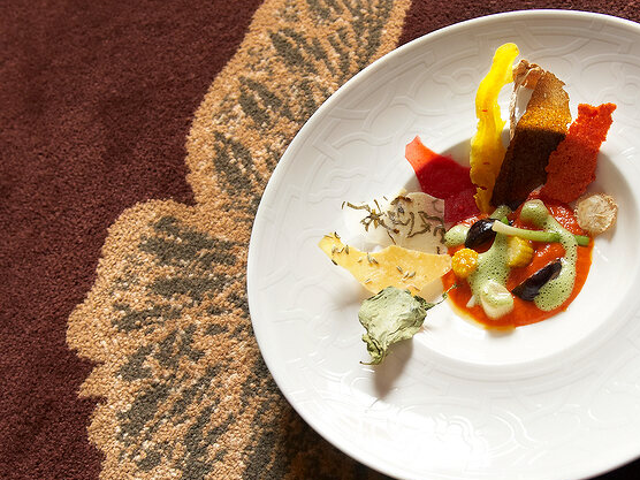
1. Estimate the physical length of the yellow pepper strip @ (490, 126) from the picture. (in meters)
That's around 0.084m.
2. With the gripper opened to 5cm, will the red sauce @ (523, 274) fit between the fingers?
No.
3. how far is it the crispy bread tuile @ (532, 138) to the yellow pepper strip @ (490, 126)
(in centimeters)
My estimate is 2.2cm.
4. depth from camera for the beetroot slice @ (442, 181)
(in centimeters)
I'd estimate 57.6cm.
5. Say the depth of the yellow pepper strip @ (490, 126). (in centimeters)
Maybe 54.7cm.
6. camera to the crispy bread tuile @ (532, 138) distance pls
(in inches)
Looks like 21.3in.
